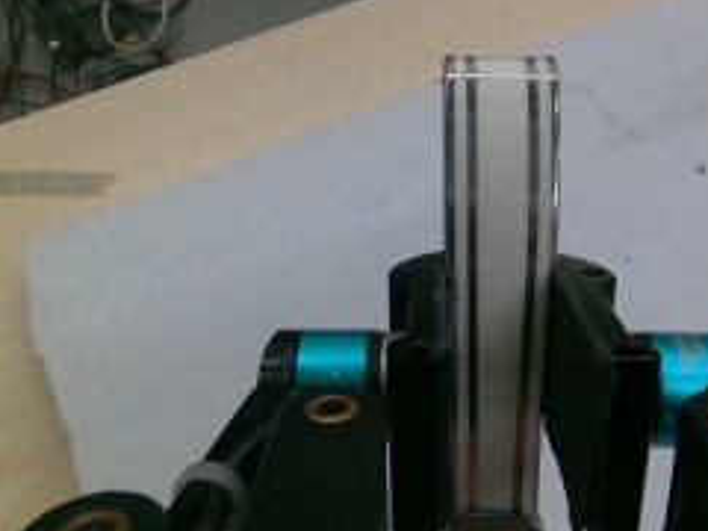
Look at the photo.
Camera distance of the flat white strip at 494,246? 8.5 centimetres
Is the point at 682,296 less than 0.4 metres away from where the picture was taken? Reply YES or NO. YES
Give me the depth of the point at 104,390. 24.8 centimetres
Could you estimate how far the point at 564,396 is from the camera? 8.1 centimetres
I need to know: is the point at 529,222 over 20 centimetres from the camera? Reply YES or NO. NO
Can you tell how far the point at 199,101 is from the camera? 32.5 centimetres
